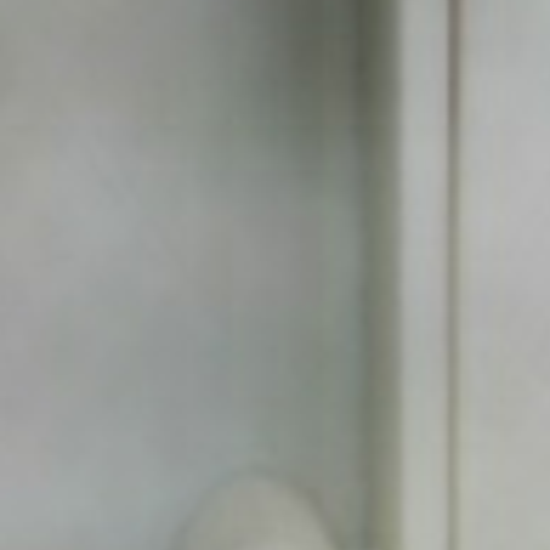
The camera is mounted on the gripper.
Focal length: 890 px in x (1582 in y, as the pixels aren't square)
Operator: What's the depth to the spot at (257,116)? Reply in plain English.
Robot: Somewhere near 14.6 cm.
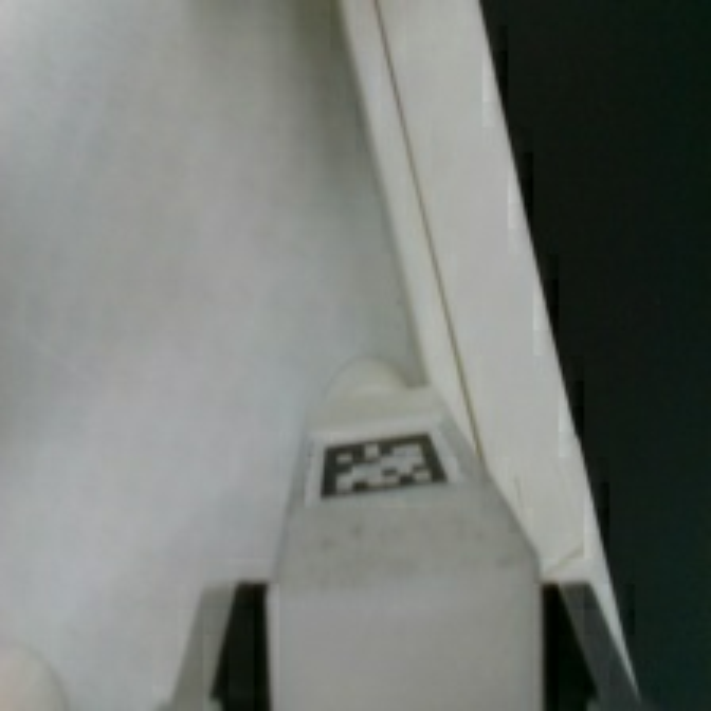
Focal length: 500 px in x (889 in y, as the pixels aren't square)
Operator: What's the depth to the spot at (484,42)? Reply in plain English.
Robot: Somewhere near 11.3 cm.
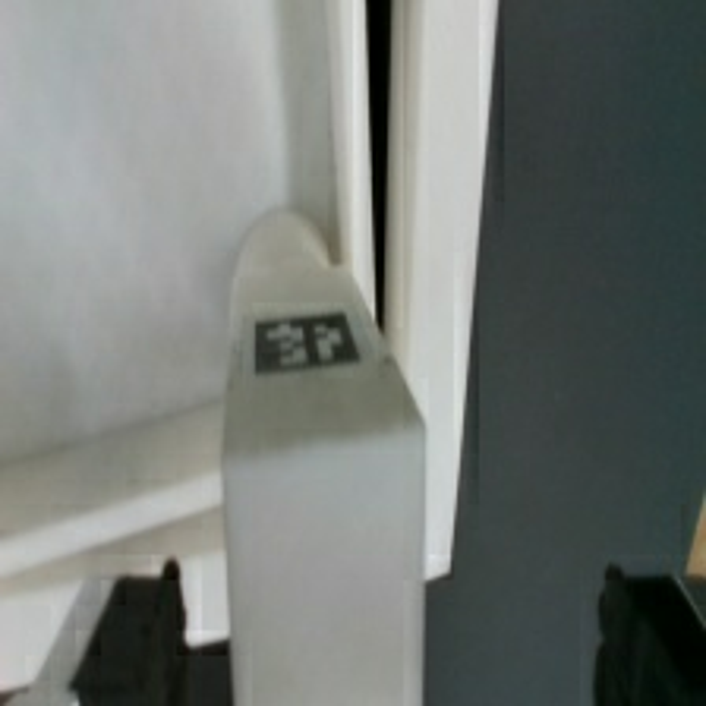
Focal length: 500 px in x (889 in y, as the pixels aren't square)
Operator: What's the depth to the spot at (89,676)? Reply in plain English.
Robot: Somewhere near 6.6 cm.
